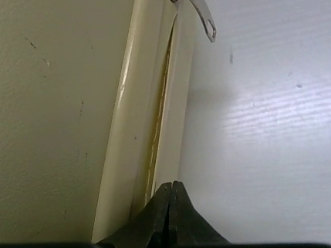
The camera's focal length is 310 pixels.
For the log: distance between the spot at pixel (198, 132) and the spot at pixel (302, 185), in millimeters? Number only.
87
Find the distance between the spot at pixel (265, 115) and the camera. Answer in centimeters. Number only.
22.8
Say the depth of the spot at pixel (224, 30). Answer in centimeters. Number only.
24.9
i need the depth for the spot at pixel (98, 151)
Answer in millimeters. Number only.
125
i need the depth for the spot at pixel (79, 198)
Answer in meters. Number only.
0.115
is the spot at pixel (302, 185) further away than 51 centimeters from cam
no
